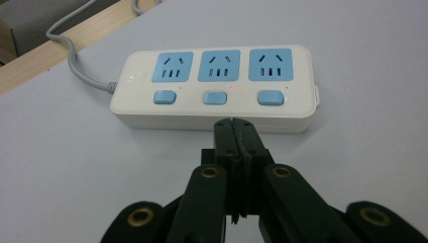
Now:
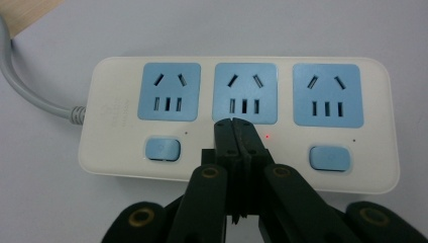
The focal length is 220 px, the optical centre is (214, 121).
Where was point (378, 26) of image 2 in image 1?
[316, 38]
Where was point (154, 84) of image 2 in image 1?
[164, 63]
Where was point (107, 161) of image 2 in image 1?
[128, 105]
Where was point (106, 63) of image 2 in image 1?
[135, 54]
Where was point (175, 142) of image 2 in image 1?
[173, 92]
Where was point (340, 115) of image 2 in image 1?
[278, 75]
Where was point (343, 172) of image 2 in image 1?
[279, 105]
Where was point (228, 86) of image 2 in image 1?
[209, 62]
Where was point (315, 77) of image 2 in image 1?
[263, 56]
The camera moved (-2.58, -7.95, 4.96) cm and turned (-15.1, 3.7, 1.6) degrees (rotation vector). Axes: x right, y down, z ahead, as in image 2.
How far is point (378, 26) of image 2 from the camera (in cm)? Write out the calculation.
Match in image 1: (316, 38)
Lens distortion: small
Without the rotation = (316, 38) rotated by (15.1, -3.7, -1.6) degrees = (310, -37)
Disparity in x = 310 - 378 = -68 px
Pixels from centre = 310 - 214 = 96 px
Depth = (focal length × move right - pixels from centre × move ahead) / disparity = (220 × (-2.58) - 96 × 4.96) / (-68) = (-567.6 - 476.16) / (-68) = -1043.76 / (-68) = 15.3 cm
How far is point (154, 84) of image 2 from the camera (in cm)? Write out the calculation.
Match in image 1: (164, 63)
Lens distortion: small
Without the rotation = (164, 63) rotated by (15.1, -3.7, -1.6) degrees = (139, -5)
Disparity in y = -5 - 84 = -89 px
Pixels from centre = -5 - 121 = -126 px
Depth = (focal length × move down - pixels from centre × move ahead) / disparity = (220 × (-7.95) - (-126) × 4.96) / (-89) = (-1749 - (-624.96)) / (-89) = -1124.04 / (-89) = 12.6 cm
